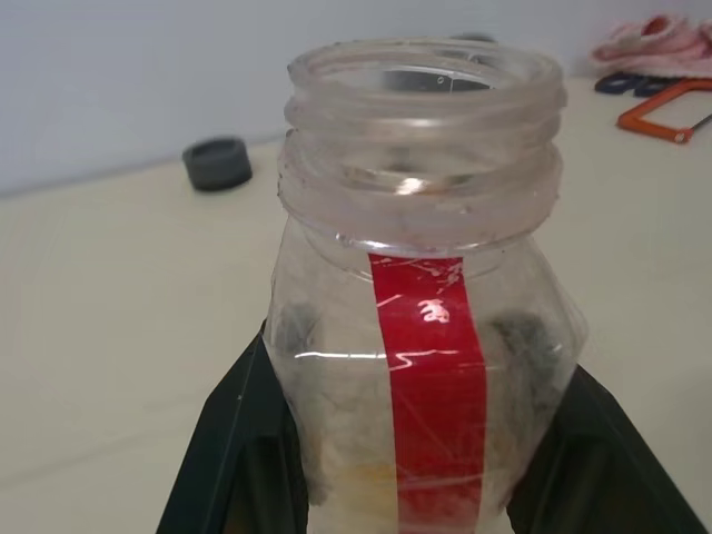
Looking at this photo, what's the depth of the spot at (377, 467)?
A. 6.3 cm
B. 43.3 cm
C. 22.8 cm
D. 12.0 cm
A. 6.3 cm
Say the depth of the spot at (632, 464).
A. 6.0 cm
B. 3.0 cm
A. 6.0 cm
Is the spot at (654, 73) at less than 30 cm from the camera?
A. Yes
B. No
B. No
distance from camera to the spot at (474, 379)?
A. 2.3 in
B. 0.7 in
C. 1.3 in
A. 2.3 in
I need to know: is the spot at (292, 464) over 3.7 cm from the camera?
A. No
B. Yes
B. Yes
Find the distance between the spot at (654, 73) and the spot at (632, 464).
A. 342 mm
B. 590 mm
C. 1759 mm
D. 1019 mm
B. 590 mm
